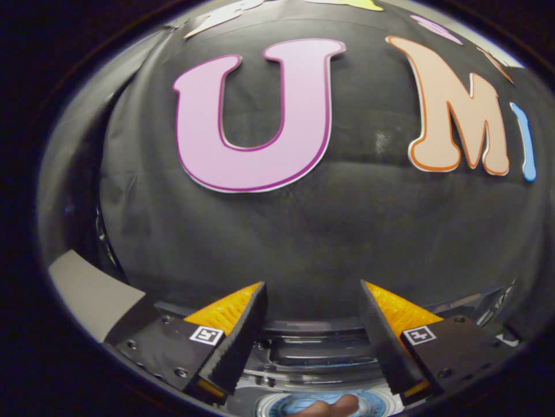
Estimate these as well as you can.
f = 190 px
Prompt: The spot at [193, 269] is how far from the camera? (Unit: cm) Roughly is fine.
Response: About 38 cm.

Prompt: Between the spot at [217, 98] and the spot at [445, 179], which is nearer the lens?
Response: The spot at [445, 179].

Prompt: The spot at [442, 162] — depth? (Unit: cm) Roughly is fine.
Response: About 19 cm.

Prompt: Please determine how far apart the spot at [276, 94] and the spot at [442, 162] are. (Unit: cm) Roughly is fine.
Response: About 27 cm.

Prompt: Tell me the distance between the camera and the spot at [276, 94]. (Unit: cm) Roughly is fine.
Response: About 23 cm.

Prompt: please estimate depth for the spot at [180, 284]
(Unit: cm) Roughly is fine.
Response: About 41 cm.

